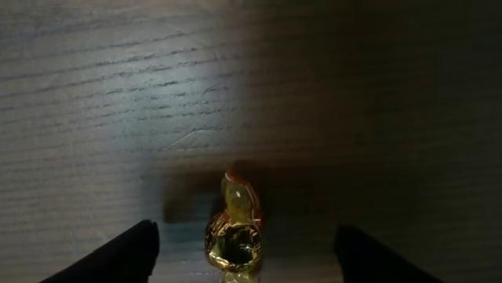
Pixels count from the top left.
Operator: What depth would a depth sensor at the camera report for the single gold candy at pixel 234,237? A rough figure will do. Reply in plain English.
Robot: 89 millimetres from the camera.
Operator: Lateral offset, tool tip to the single gold candy at pixel 234,237? A rough figure will do. Reply in plain English.
Robot: Best guess: 6 millimetres left.
